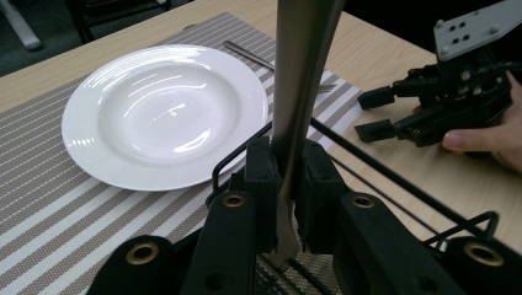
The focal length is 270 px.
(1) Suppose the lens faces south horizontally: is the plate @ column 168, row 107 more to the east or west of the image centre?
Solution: east
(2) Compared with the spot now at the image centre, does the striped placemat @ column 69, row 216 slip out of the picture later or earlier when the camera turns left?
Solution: later
